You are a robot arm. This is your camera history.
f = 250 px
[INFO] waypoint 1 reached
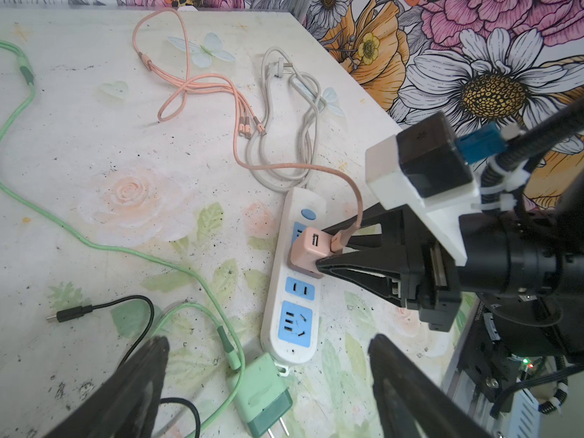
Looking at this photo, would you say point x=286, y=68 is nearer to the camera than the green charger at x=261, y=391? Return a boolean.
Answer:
false
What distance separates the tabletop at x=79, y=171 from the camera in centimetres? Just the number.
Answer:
24.4
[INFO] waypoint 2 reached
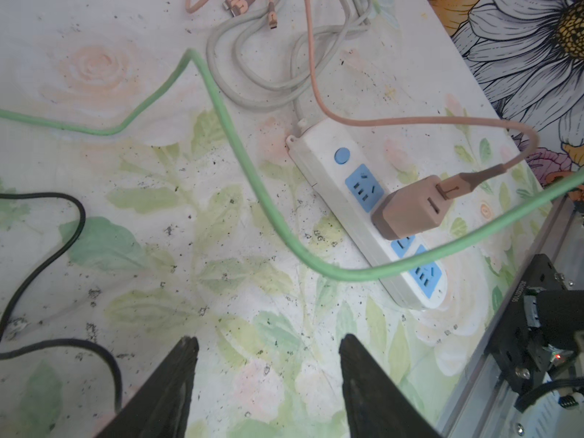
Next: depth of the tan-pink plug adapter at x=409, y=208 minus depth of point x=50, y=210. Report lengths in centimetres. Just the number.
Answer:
5.3
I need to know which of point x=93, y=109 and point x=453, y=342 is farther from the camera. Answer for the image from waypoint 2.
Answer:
point x=453, y=342
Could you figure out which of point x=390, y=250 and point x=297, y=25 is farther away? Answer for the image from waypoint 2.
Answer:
point x=297, y=25
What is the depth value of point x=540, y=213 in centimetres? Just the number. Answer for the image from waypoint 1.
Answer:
18.3
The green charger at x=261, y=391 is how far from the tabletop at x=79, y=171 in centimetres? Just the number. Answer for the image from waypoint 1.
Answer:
27.6
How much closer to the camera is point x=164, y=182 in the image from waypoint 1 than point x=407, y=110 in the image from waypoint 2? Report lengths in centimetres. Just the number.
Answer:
6.7
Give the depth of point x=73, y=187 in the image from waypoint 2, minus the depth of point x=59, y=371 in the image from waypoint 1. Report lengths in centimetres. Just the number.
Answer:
-2.8
